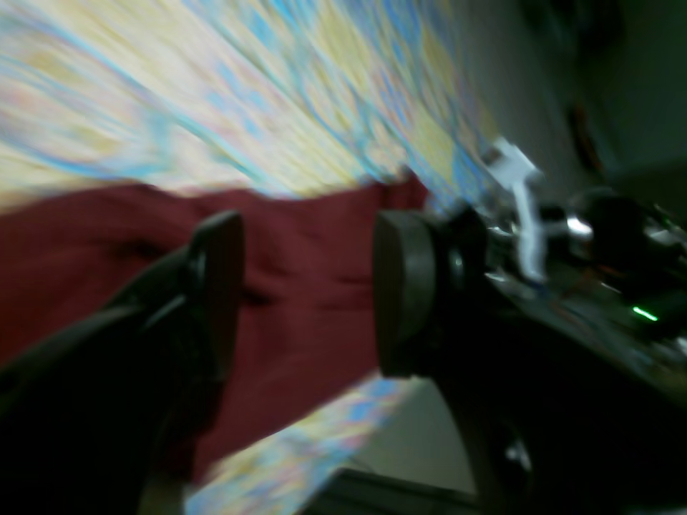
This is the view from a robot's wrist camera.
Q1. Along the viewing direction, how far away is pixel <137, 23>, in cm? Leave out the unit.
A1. 26.4

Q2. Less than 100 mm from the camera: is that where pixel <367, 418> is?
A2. No

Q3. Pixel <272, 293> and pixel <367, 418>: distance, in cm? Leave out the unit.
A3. 13.2

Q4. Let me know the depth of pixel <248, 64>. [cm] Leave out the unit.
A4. 33.3

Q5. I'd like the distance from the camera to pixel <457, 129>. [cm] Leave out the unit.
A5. 62.0

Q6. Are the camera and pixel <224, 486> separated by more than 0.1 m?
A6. Yes

